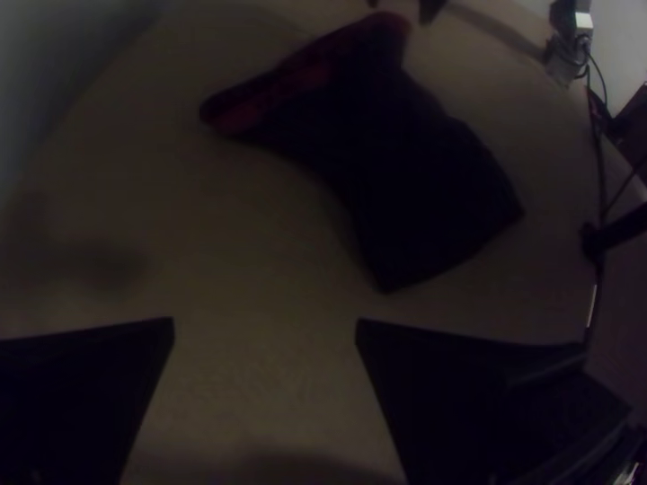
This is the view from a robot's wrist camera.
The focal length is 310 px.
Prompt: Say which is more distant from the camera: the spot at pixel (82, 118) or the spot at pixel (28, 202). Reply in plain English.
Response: The spot at pixel (82, 118) is the more distant one.

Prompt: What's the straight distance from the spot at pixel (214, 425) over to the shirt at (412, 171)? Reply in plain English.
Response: About 29.0 centimetres.

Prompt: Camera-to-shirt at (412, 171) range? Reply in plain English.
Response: Looks like 28.3 centimetres.

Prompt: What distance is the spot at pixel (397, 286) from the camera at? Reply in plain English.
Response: That's 25.8 centimetres.

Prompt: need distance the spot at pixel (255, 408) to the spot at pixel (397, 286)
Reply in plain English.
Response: Roughly 15.7 centimetres in a straight line.

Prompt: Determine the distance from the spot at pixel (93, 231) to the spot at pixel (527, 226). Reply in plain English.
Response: 47.1 centimetres or so.

